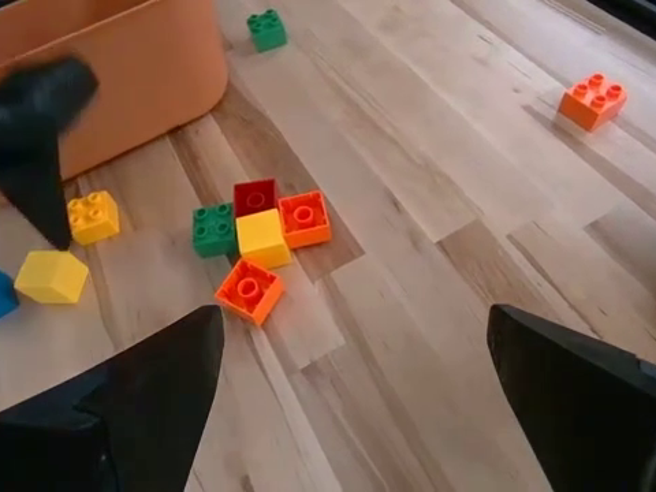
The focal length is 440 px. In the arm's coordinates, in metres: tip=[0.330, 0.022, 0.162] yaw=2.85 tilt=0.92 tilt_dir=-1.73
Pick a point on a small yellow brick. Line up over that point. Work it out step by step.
Small yellow brick: pixel (93, 211)
Where the gripper would land: (387, 432)
Offset right in the picture ≈ -0.210 m
Offset up in the picture ≈ 0.157 m
Picture right, in the arm's axes = (cos(yaw), sin(yaw)) = (cos(2.85), sin(2.85)) = (-0.958, 0.287)
Picture up, in the arm's axes = (-sin(yaw), cos(yaw)) = (-0.287, -0.958)
Move = offset right × picture right + offset up × picture up = -0.210 × (-0.958, 0.287) + 0.157 × (-0.287, -0.958) = (0.156, -0.211) m
Target = tip + move = (0.330, 0.022) + (0.156, -0.211) = (0.486, -0.189) m
Distance to move = √(0.156² + (-0.211)²) = 0.262 m
Already lined up (within 0.02 m)? 0.262 ≥ 0.02, so no
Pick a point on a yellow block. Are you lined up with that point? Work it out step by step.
Yellow block: pixel (51, 279)
Where the gripper would land: (387, 432)
Offset right in the picture ≈ -0.220 m
Offset up in the picture ≈ 0.096 m
Picture right, in the arm's axes = (cos(yaw), sin(yaw)) = (cos(2.85), sin(2.85)) = (-0.958, 0.287)
Picture up, in the arm's axes = (-sin(yaw), cos(yaw)) = (-0.287, -0.958)
Move = offset right × picture right + offset up × picture up = -0.220 × (-0.958, 0.287) + 0.096 × (-0.287, -0.958) = (0.183, -0.155) m
Target = tip + move = (0.330, 0.022) + (0.183, -0.155) = (0.513, -0.133) m
Distance to move = √(0.183² + (-0.155)²) = 0.240 m
Lined up (within 0.02 m)? 0.240 ≥ 0.02, so no
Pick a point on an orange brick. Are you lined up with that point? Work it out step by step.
Orange brick: pixel (593, 100)
Where the gripper would land: (387, 432)
Offset right in the picture ≈ 0.170 m
Offset up in the picture ≈ 0.223 m
Picture right, in the arm's axes = (cos(yaw), sin(yaw)) = (cos(2.85), sin(2.85)) = (-0.958, 0.287)
Picture up, in the arm's axes = (-sin(yaw), cos(yaw)) = (-0.287, -0.958)
Move = offset right × picture right + offset up × picture up = 0.170 × (-0.958, 0.287) + 0.223 × (-0.287, -0.958) = (-0.227, -0.165) m
Target = tip + move = (0.330, 0.022) + (-0.227, -0.165) = (0.103, -0.143) m
Distance to move = √((-0.227)² + (-0.165)²) = 0.281 m
Lined up (within 0.02 m)? 0.281 ≥ 0.02, so no
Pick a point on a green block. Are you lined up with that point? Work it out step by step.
Green block: pixel (215, 238)
Where the gripper would land: (387, 432)
Offset right in the picture ≈ -0.110 m
Offset up in the picture ≈ 0.128 m
Picture right, in the arm's axes = (cos(yaw), sin(yaw)) = (cos(2.85), sin(2.85)) = (-0.958, 0.287)
Picture up, in the arm's axes = (-sin(yaw), cos(yaw)) = (-0.287, -0.958)
Move = offset right × picture right + offset up × picture up = -0.110 × (-0.958, 0.287) + 0.128 × (-0.287, -0.958) = (0.069, -0.154) m
Target = tip + move = (0.330, 0.022) + (0.069, -0.154) = (0.399, -0.132) m
Distance to move = √(0.069² + (-0.154)²) = 0.169 m
Lined up (within 0.02 m)? 0.169 ≥ 0.02, so no
